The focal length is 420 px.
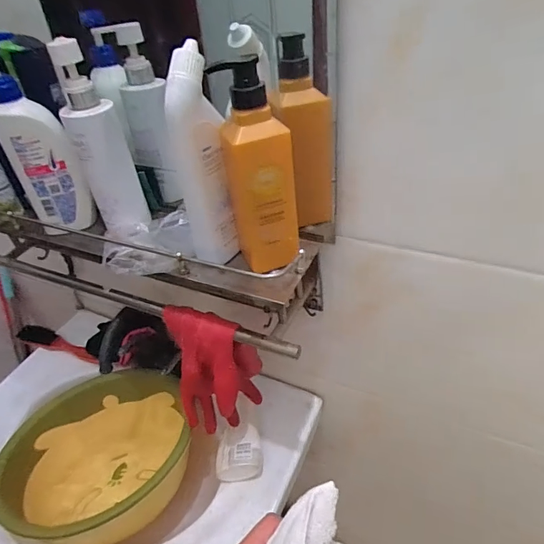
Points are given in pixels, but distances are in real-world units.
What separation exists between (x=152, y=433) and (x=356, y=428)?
1.355ft

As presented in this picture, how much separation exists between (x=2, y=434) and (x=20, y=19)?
2.962ft

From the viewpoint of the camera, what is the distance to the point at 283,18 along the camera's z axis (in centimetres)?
143.8

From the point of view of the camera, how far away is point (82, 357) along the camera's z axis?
94.4 cm

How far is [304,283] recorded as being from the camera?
590mm

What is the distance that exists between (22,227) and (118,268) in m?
0.227

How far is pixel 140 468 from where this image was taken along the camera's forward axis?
78.9cm

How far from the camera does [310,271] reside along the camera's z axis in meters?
0.591

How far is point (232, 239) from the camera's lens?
0.516 meters

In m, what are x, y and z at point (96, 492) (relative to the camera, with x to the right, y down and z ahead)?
(-0.317, 0.399, 0.760)

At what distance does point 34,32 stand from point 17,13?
0.179 ft

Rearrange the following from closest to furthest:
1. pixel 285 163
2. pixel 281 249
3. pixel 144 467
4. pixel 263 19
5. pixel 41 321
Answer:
pixel 285 163 → pixel 281 249 → pixel 144 467 → pixel 41 321 → pixel 263 19

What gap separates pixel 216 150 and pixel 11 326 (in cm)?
94.6

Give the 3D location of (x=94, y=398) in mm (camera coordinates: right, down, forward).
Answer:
(-359, 256, 849)

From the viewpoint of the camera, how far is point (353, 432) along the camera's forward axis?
83.5 centimetres

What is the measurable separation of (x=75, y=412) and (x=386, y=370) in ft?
2.037

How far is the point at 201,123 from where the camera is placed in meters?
0.422

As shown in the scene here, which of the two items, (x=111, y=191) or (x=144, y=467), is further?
(x=144, y=467)

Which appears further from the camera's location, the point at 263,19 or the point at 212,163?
the point at 263,19

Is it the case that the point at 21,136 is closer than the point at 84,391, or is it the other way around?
the point at 21,136

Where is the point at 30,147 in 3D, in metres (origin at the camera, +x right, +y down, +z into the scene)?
(-0.307, -0.158, 0.533)

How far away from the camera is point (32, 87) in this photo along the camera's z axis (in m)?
0.630

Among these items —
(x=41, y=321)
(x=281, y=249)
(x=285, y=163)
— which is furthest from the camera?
(x=41, y=321)
